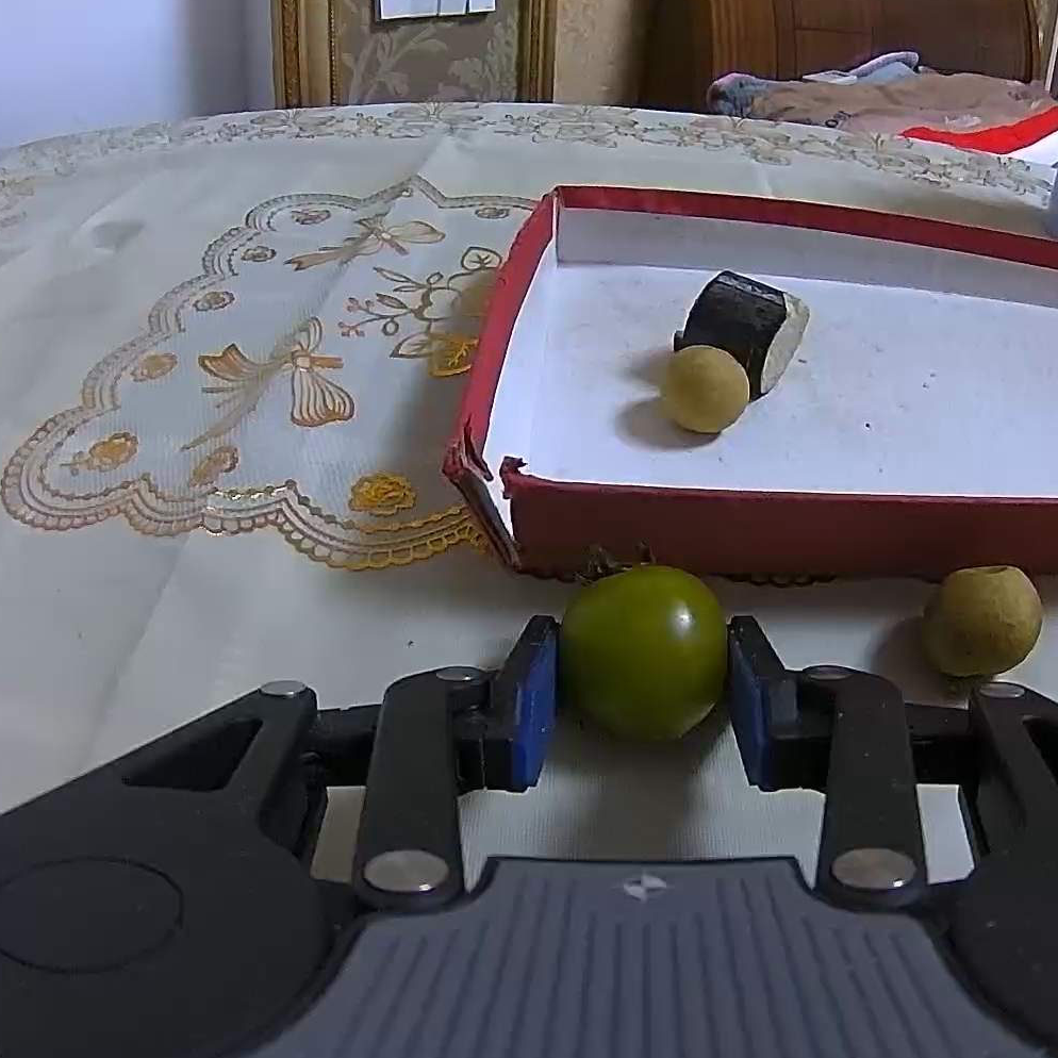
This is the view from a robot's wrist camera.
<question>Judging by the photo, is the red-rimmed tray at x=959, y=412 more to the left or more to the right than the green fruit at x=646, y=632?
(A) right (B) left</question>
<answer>(A) right</answer>
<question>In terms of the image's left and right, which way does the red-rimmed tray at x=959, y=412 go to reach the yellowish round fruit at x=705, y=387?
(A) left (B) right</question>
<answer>(A) left</answer>
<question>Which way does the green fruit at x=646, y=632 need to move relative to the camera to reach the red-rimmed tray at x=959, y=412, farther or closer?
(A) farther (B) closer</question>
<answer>(A) farther</answer>
